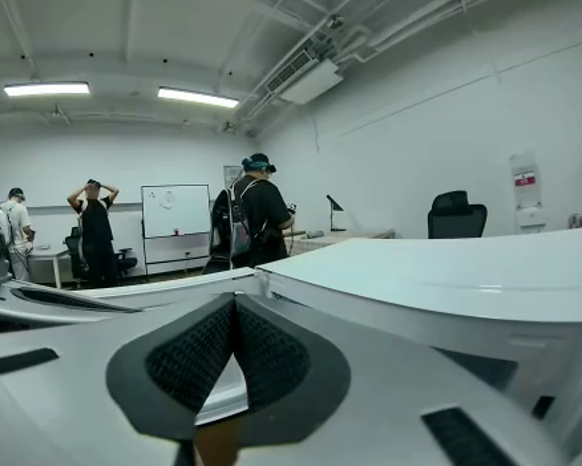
Pixel (343, 286) appears at a camera distance of 0.2 m.
The estimated depth of pixel (125, 189) from the camera is 2.9 m.
Pixel (316, 202) sits 3.4 m from the camera.
Relative to pixel (287, 55), pixel (202, 75) is further back by 0.5 m.
